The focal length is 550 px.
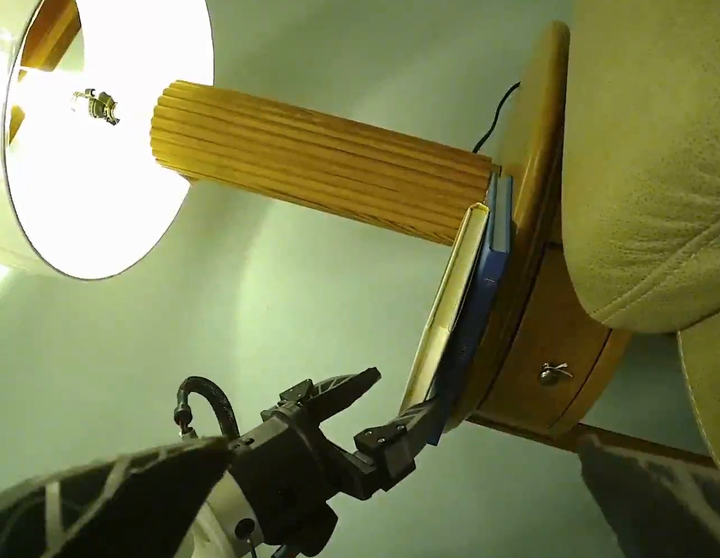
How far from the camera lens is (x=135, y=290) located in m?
1.02

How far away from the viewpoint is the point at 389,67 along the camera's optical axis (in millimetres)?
1179

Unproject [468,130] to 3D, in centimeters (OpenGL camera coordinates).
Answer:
(22.1, 31.2, -112.7)

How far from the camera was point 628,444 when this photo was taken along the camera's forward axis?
57.9cm

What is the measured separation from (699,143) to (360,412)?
0.85 metres

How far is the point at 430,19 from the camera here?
1224 mm

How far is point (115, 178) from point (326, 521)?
743mm

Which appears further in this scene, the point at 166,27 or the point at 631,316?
the point at 166,27

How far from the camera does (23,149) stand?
1115 mm

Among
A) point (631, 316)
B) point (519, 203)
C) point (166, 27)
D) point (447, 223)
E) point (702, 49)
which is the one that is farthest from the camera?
point (166, 27)

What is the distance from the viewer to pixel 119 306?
1.01m

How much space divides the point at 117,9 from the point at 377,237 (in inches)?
22.71

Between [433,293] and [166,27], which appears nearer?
[166,27]

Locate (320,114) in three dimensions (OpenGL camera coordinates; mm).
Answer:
(-49, 202, -673)

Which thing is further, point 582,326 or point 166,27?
point 166,27

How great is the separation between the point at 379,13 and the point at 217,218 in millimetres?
601

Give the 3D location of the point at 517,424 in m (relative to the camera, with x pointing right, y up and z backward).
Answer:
(0.162, -0.150, -0.553)

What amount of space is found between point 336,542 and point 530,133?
72.8 centimetres

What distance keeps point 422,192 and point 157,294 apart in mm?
602

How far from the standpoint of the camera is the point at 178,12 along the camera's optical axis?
32.34 inches

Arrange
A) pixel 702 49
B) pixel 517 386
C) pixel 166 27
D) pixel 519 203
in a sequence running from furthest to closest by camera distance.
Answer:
1. pixel 166 27
2. pixel 517 386
3. pixel 519 203
4. pixel 702 49

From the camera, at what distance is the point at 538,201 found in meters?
0.43

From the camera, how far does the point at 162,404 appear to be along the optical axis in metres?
0.95
